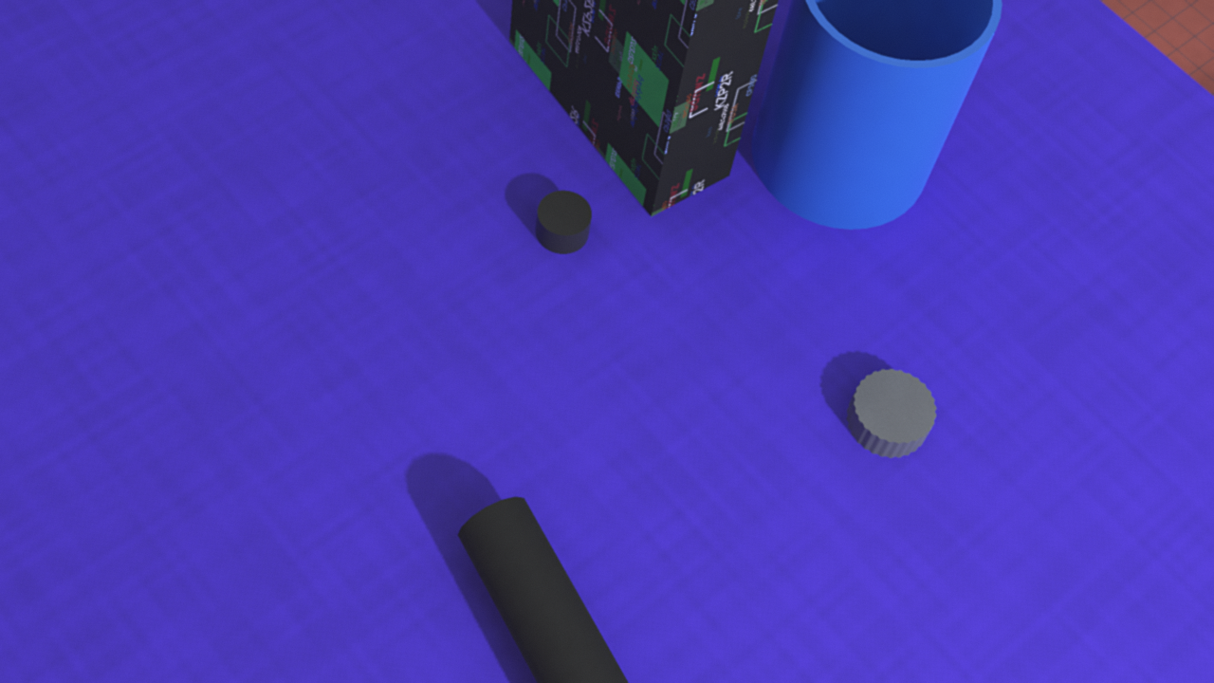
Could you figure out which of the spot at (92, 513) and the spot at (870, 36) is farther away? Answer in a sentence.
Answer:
Depth comparison of the spot at (92, 513) and the spot at (870, 36): the farther is the spot at (870, 36).
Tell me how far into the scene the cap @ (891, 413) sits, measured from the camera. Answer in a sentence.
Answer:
Measured from the camera, the cap @ (891, 413) is 22.3 inches away.
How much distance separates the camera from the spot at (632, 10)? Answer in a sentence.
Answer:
The camera is separated from the spot at (632, 10) by 21.6 inches.
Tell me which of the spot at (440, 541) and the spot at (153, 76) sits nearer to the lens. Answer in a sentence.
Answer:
Between the spot at (440, 541) and the spot at (153, 76), the one closer to the camera is the spot at (440, 541).
